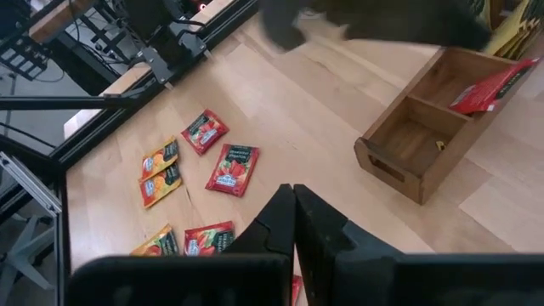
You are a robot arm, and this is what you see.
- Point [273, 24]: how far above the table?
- approximately 23.3 cm
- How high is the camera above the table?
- approximately 30.5 cm
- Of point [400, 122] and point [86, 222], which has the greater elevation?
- point [400, 122]
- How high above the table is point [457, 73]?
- approximately 1.5 cm
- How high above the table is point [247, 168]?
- approximately 0.0 cm
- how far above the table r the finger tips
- approximately 20.7 cm
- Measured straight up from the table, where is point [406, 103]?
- approximately 3.9 cm
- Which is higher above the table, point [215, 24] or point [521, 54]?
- point [521, 54]
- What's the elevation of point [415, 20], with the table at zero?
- approximately 18.7 cm
